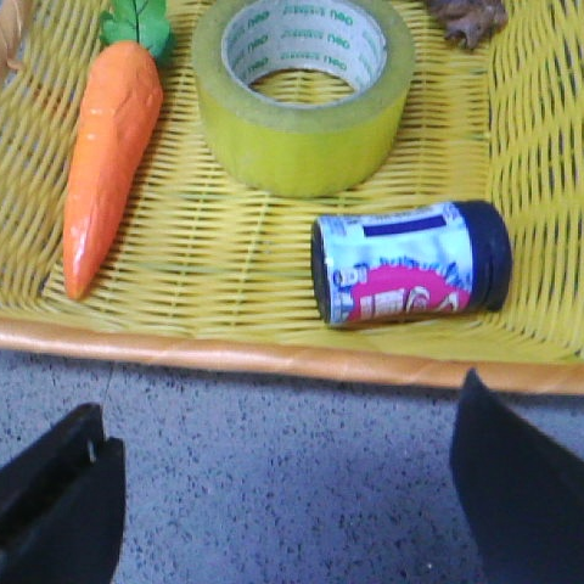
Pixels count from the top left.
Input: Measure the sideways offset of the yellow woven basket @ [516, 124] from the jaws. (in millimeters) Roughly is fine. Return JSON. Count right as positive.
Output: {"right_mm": 122}
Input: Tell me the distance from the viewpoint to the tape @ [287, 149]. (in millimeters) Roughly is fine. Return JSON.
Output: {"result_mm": 283}
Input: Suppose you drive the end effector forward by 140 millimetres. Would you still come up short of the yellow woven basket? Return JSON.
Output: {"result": true}
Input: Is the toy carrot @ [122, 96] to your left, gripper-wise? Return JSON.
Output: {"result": true}
